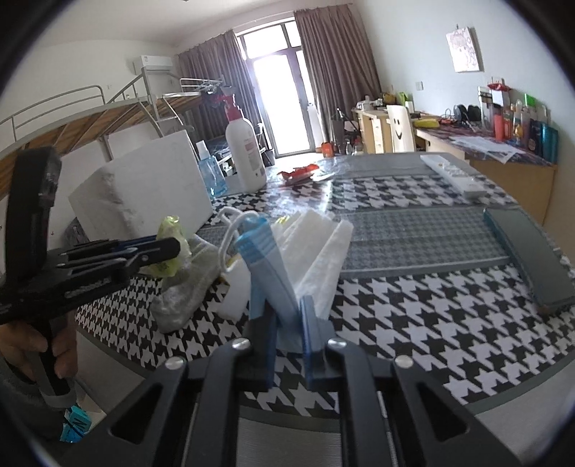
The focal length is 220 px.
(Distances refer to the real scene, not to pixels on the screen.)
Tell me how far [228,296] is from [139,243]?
0.099m

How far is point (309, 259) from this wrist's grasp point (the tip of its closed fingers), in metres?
0.068

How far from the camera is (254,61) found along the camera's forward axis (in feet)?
9.411

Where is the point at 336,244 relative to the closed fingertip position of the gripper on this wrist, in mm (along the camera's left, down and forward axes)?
(-41, -37, 57)

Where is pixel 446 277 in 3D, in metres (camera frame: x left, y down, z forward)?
(-0.137, 0.028, 0.154)

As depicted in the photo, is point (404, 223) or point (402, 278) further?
point (404, 223)

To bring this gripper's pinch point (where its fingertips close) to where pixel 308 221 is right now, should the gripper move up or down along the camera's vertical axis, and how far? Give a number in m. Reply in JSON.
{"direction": "up", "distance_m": 0.060}

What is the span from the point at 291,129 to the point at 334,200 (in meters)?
3.839

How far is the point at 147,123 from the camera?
246.9cm

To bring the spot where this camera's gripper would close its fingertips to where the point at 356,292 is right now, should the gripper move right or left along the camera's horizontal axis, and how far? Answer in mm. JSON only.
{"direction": "right", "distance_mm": 55}

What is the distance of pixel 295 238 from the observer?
8.05 inches

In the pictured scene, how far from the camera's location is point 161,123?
5.287ft

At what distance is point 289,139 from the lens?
12.152 ft

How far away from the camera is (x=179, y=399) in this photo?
50 mm

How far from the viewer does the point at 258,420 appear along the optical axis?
103 mm

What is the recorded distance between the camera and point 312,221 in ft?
0.717

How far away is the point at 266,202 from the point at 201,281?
0.640 ft

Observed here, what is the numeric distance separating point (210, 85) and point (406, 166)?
127.02 inches

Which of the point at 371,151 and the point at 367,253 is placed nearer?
the point at 367,253

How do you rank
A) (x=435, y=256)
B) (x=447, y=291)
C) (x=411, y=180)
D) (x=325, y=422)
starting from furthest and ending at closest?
1. (x=411, y=180)
2. (x=435, y=256)
3. (x=447, y=291)
4. (x=325, y=422)

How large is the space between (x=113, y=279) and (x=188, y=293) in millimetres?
104

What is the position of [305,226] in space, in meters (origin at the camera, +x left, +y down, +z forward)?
(-0.017, -0.018, 0.213)

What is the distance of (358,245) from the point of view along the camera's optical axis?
0.218m

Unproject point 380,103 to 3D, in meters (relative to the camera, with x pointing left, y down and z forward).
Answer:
(-1.175, -1.807, 2.206)

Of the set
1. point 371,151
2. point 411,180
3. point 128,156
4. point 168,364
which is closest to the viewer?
point 168,364

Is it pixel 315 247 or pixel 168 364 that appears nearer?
pixel 168 364

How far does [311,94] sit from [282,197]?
376.7 cm
